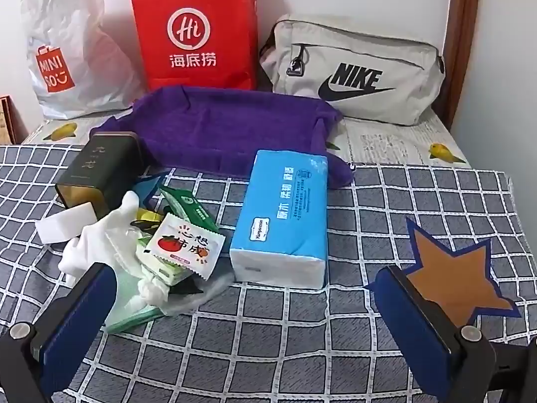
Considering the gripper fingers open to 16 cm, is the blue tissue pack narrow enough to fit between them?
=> Yes
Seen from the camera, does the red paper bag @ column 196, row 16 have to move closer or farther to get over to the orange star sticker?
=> Closer
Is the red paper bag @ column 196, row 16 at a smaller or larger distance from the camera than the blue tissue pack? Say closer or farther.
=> Farther
